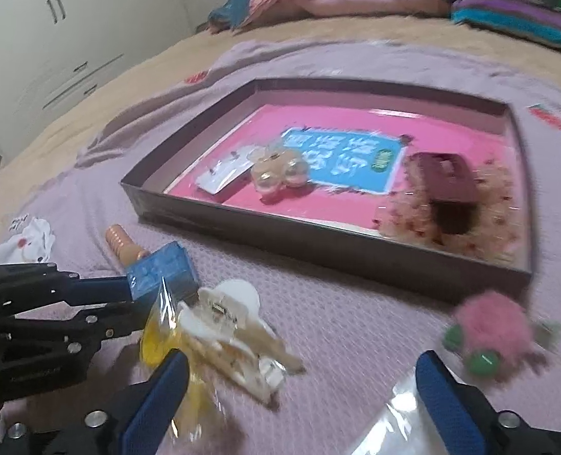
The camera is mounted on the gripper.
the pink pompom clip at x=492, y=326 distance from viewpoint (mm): 109
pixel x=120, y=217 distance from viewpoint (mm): 279
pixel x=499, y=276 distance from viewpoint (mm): 119
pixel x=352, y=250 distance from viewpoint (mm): 160
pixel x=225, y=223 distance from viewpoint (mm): 200
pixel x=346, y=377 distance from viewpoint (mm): 134
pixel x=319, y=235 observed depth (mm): 164
